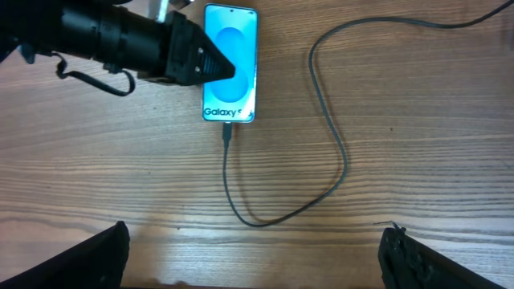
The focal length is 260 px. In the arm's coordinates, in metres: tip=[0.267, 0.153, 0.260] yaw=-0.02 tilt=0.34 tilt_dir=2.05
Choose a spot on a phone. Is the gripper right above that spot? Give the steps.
Phone: at (230, 21)
Where the gripper would land: (287, 143)
Gap right in the image ≈ -0.075 m
Gap up in the image ≈ 0.160 m
Image right, in the arm's axes = (cos(yaw), sin(yaw)) = (cos(-0.02), sin(-0.02)) = (1.000, -0.020)
Image up, in the arm's axes = (-sin(yaw), cos(yaw)) = (0.020, 1.000)
Move = gap right * image right + gap up * image up = -0.075 * (1.000, -0.020) + 0.160 * (0.020, 1.000) = (-0.072, 0.162) m
New position = tip + move = (0.267, 0.153) + (-0.072, 0.162) = (0.195, 0.315) m
Length of the move = sqrt((-0.072)^2 + 0.162^2) = 0.177 m
Lined up (within 0.02 m)? 0.177 >= 0.02, so no
